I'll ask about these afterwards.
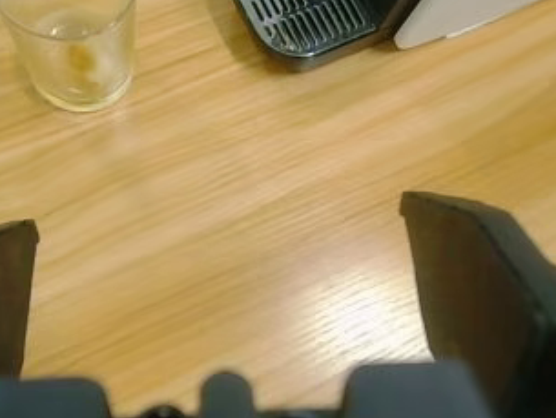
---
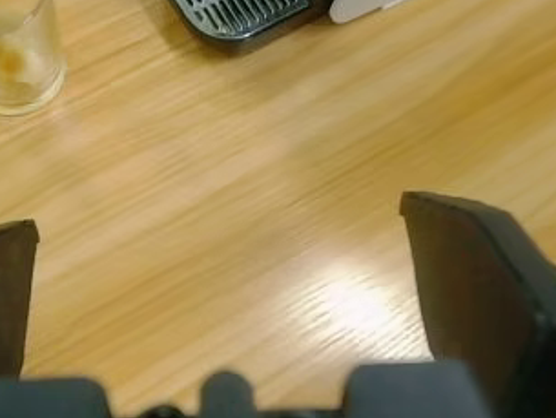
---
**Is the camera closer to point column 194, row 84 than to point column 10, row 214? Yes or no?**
no

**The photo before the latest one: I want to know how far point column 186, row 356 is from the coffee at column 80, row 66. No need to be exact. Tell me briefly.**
Looks like 171 mm.

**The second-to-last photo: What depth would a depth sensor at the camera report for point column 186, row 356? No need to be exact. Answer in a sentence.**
The camera is 307 mm from point column 186, row 356.

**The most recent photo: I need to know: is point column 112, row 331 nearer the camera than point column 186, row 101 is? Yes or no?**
yes

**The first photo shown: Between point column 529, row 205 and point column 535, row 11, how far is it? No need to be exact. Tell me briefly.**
Roughly 150 mm in a straight line.

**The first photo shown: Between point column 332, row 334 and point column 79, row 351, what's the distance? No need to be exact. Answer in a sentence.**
I get 152 mm.

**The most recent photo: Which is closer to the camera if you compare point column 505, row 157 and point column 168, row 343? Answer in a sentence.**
Point column 168, row 343 is nearer the lens.

